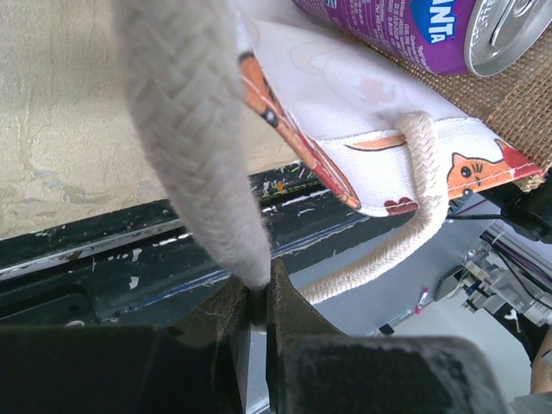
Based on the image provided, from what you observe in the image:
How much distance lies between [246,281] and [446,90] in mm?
122

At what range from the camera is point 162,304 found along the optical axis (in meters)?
0.29

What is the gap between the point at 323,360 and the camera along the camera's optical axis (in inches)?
1.45

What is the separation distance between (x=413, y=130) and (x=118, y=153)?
0.517 ft

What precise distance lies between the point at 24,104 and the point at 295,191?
208 mm

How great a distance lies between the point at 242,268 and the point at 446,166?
0.08 meters

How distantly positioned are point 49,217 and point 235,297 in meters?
0.15

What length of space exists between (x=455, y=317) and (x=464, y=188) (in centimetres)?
149.8

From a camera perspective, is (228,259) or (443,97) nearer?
(228,259)

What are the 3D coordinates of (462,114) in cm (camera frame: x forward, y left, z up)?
(13.8, -7.6, 4.0)

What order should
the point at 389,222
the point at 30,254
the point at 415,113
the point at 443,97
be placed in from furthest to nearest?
the point at 389,222
the point at 30,254
the point at 443,97
the point at 415,113

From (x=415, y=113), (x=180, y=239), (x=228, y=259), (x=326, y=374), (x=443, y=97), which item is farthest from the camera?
(x=180, y=239)

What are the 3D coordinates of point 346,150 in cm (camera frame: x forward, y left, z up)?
(11.2, -2.2, 2.0)

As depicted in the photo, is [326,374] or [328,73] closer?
[326,374]

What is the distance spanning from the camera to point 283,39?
14.0 centimetres

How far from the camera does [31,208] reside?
18.3 cm

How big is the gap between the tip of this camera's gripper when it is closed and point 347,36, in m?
0.12

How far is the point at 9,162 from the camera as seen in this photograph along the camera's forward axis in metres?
0.16

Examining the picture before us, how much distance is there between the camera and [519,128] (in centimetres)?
13.3

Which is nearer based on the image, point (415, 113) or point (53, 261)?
point (415, 113)

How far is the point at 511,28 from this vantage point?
115 millimetres

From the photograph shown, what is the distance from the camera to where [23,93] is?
0.485 feet

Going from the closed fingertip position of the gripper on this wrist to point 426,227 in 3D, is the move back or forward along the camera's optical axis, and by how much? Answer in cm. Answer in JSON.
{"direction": "back", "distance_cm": 2.9}

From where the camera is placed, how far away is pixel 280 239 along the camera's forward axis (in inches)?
13.00

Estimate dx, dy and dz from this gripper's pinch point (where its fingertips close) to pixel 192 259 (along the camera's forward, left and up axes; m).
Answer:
(0.130, 0.064, -0.016)

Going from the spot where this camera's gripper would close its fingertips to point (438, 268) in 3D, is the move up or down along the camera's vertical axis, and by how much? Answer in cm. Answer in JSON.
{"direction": "down", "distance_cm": 10.6}

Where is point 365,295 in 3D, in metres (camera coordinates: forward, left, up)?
(0.588, -0.149, -0.150)
